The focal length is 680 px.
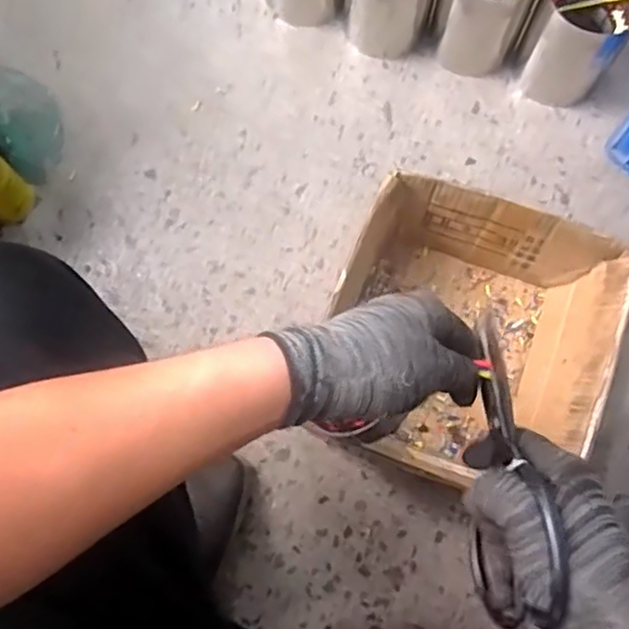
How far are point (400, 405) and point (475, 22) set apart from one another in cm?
63.8

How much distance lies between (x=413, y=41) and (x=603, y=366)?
50.7 centimetres

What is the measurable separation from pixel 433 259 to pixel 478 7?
1.023 feet

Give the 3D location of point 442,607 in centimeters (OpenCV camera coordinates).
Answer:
(14.7, 33.6, 79.0)

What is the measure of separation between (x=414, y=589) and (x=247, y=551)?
0.20 metres

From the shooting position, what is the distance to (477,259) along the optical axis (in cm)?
83.3

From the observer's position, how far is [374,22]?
0.90 metres

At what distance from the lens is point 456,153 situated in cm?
90.4

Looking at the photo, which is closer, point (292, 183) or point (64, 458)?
point (64, 458)

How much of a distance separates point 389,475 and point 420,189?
1.105 feet

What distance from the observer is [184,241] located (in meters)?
0.88

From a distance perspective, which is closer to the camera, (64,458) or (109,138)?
(64,458)

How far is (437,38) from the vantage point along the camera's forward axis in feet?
3.01

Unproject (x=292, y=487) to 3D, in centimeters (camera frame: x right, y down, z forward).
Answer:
(-2.6, 20.4, 81.0)

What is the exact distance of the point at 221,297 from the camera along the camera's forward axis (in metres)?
0.86

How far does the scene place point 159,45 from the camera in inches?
37.11

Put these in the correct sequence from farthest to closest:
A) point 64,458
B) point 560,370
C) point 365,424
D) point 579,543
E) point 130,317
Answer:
point 130,317 > point 560,370 > point 365,424 > point 579,543 > point 64,458

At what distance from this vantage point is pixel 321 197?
893 mm

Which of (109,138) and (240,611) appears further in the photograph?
(109,138)

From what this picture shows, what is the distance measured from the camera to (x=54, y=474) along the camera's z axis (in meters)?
0.32

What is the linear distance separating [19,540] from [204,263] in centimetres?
58.5

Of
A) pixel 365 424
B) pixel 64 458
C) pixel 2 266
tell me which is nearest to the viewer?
pixel 64 458

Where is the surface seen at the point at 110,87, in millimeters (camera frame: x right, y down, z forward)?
(-280, -311, 924)
